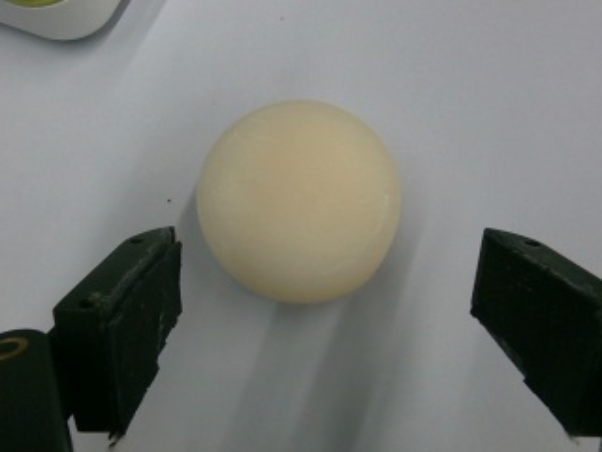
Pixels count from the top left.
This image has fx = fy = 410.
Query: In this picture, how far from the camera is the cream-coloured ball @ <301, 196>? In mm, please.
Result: It's roughly 121 millimetres from the lens.
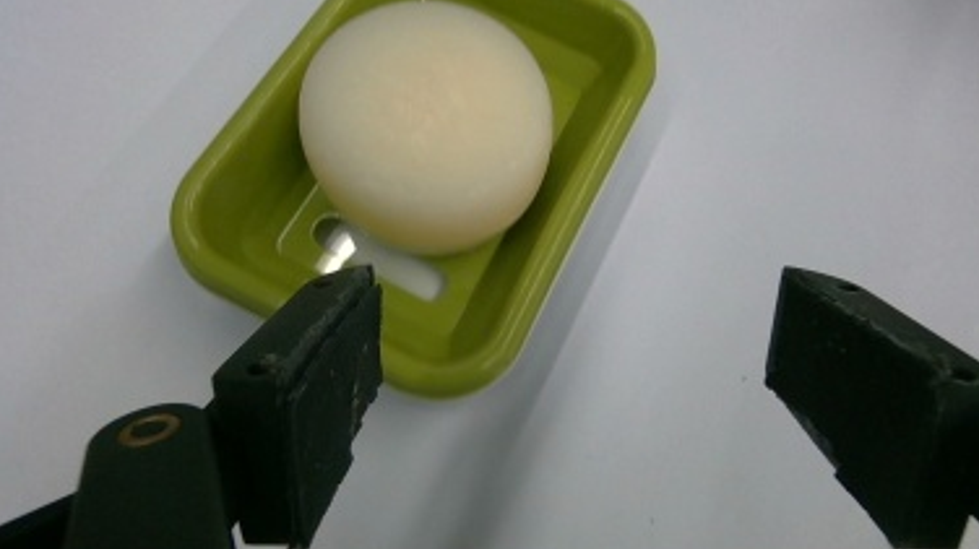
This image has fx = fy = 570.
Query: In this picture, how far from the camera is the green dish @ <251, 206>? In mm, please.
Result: It's roughly 154 millimetres from the lens.
